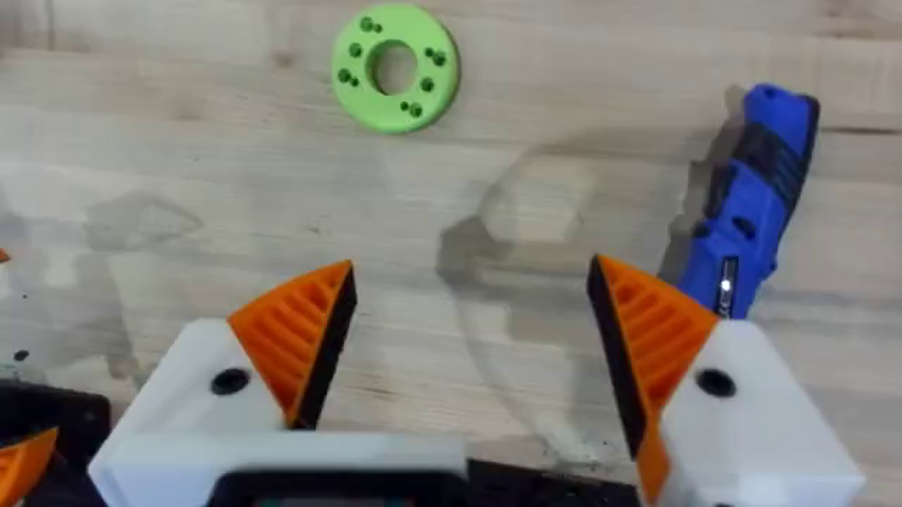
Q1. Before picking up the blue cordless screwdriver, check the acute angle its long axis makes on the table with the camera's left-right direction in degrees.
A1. Approx. 73°.

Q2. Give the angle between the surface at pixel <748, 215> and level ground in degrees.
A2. Approx. 11°.

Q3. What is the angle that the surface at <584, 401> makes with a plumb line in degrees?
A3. Approx. 90°.

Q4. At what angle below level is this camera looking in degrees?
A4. Approx. 78°.

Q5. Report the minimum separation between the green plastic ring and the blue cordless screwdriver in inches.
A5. Approx. 7.1 inches.

